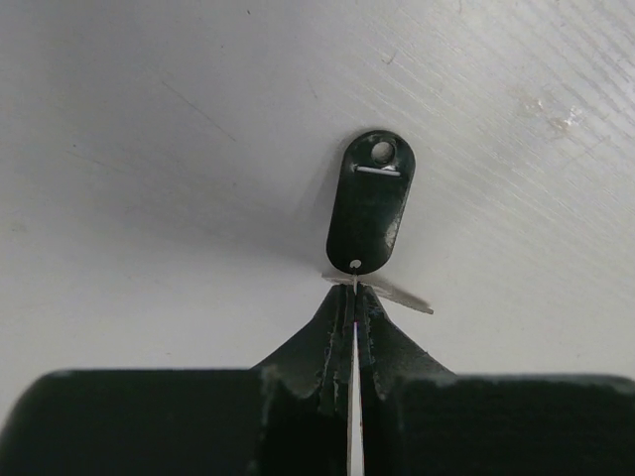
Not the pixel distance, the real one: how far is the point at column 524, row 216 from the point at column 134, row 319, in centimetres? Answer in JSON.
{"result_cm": 15.8}

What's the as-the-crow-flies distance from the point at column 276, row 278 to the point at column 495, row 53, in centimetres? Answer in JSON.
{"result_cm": 10.6}

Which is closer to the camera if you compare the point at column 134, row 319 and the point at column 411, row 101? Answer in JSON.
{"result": "point at column 411, row 101"}

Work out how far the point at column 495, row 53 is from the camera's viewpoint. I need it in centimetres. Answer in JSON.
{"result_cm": 10.5}

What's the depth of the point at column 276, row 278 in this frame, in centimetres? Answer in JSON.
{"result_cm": 16.6}

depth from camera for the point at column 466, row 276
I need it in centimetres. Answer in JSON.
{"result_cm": 16.5}

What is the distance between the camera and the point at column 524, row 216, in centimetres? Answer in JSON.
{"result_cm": 14.2}

